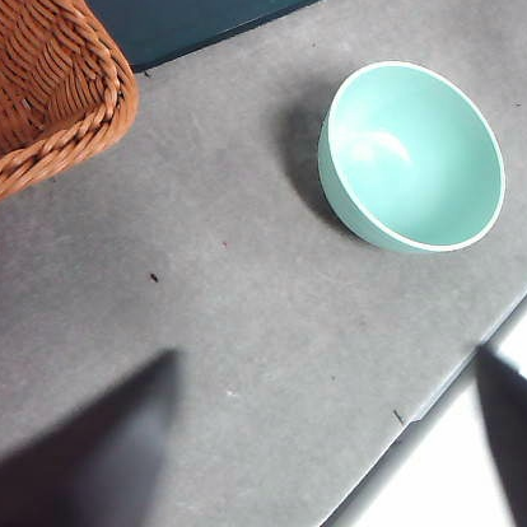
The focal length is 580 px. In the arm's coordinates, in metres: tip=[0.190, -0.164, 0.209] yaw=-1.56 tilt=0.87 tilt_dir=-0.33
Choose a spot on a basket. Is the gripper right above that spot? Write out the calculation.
Basket: at (27, 94)
Going straight down, the gripper lands at: (187, 440)
Gap right in the image ≈ -0.100 m
Gap up in the image ≈ 0.160 m
Image right, in the arm's axes = (cos(yaw), sin(yaw)) = (cos(-1.56), sin(-1.56)) = (0.011, -1.000)
Image up, in the arm's axes = (-sin(yaw), cos(yaw)) = (1.000, 0.011)
Move = gap right × image right + gap up × image up = -0.100 × (0.011, -1.000) + 0.160 × (1.000, 0.011) = (0.159, 0.102) m
Goal = tip + move = (0.190, -0.164) + (0.159, 0.102) = (0.349, -0.062) m
Distance to move = √(0.159² + 0.102²) = 0.189 m
Lined up (within 0.02 m)? 0.189 ≥ 0.02, so no
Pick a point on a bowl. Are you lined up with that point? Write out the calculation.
Bowl: at (414, 159)
Going straight down, the gripper lands at: (187, 440)
Gap right in the image ≈ 0.134 m
Gap up in the image ≈ 0.185 m
Image right, in the arm's axes = (cos(yaw), sin(yaw)) = (cos(-1.56), sin(-1.56)) = (0.011, -1.000)
Image up, in the arm's axes = (-sin(yaw), cos(yaw)) = (1.000, 0.011)
Move = gap right × image right + gap up × image up = 0.134 × (0.011, -1.000) + 0.185 × (1.000, 0.011) = (0.186, -0.132) m
Goal = tip + move = (0.190, -0.164) + (0.186, -0.132) = (0.376, -0.296) m
Distance to move = √(0.186² + (-0.132)²) = 0.228 m
Lined up (within 0.02 m)? 0.228 ≥ 0.02, so no
